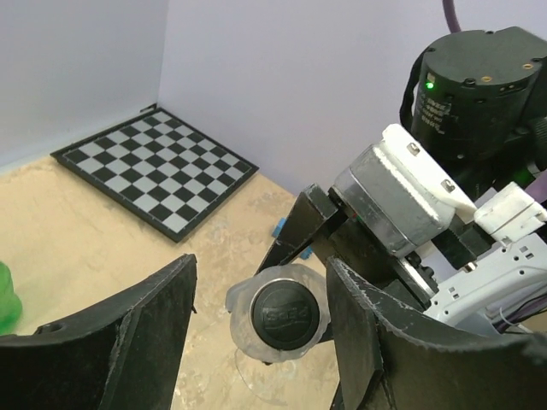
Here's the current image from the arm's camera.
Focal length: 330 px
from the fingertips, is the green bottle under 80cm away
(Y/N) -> Y.
